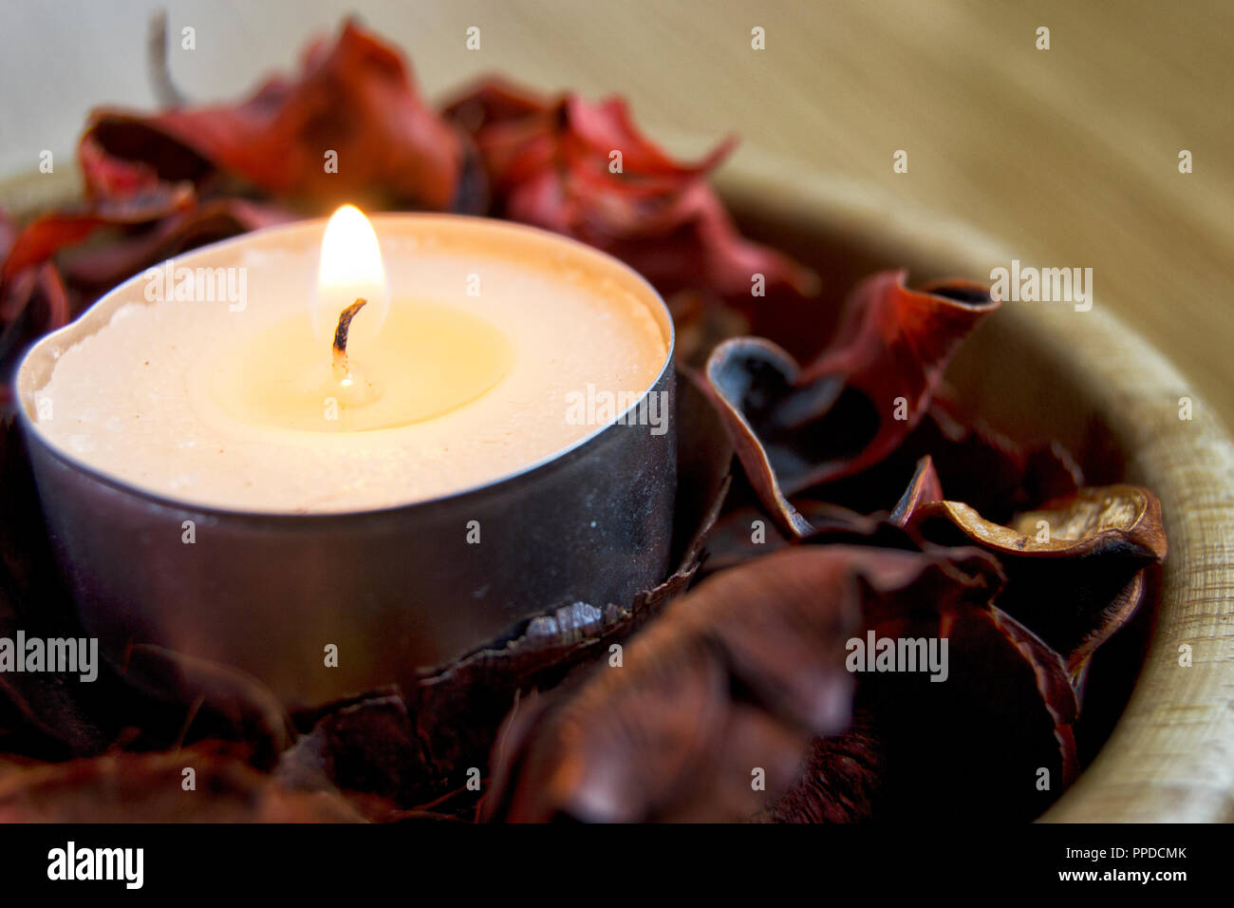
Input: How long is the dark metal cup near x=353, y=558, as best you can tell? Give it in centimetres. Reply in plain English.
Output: Tip to tip, the dark metal cup near x=353, y=558 measures about 3.4 cm.
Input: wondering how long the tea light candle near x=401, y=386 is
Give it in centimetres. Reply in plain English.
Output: The longest visible dimension of the tea light candle near x=401, y=386 is 4.0 cm.
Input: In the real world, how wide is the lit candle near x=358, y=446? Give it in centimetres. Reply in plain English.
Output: To fit around the lit candle near x=358, y=446, the fingers should spread 3.8 cm.
